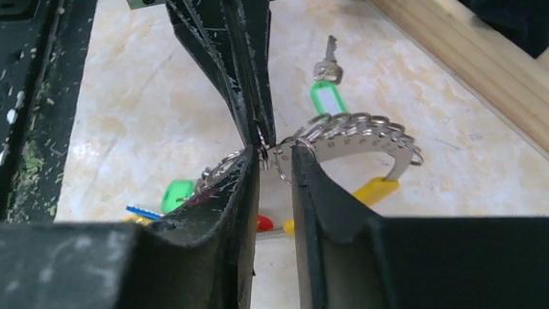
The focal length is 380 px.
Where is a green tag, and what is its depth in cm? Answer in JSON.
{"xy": [327, 99], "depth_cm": 30.6}
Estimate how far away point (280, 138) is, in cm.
28.7
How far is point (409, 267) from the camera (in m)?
0.03
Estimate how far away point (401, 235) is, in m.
0.03
